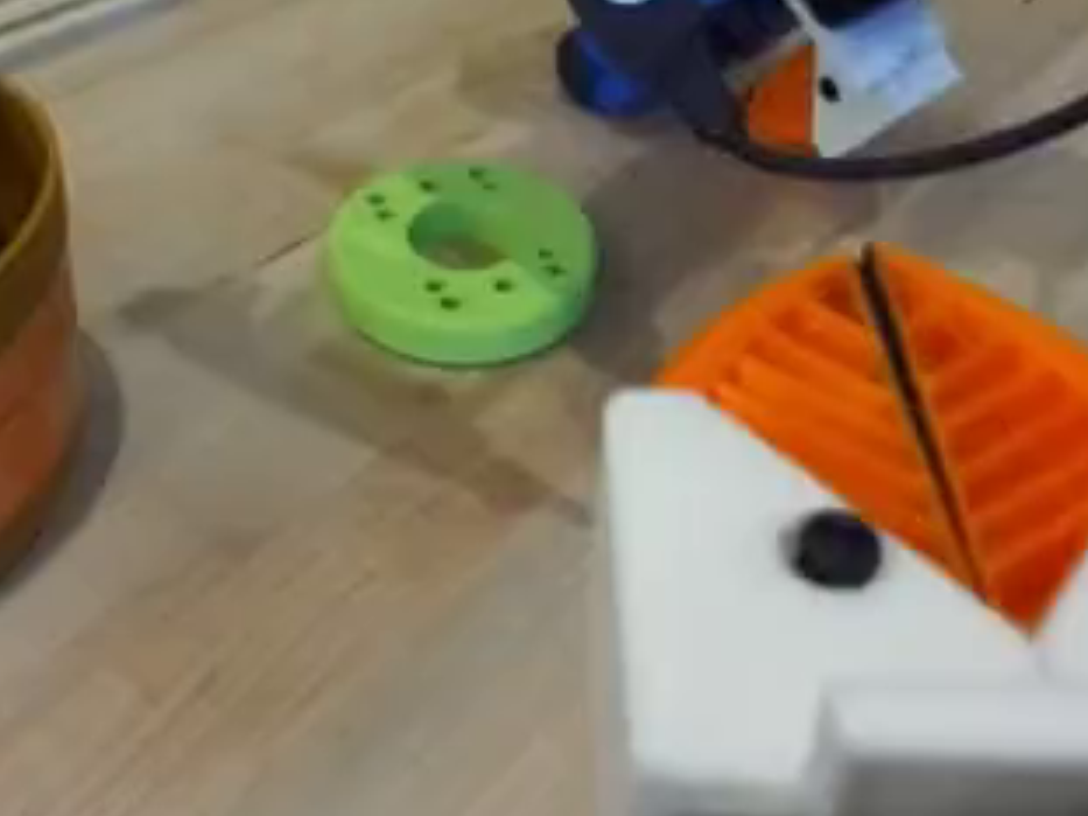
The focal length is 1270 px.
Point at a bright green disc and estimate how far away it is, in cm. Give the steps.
Position in the image: (463, 250)
Endpoints: (327, 264), (596, 264)
Span in the image = 596 - 327 = 269 px
Actual span: about 8.6 cm
Depth = focal length * actual span / span in the image = 1270 * 8.6 / 269 = 40.6 cm
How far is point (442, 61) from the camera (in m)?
0.540
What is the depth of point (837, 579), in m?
0.108
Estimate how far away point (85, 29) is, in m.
0.533
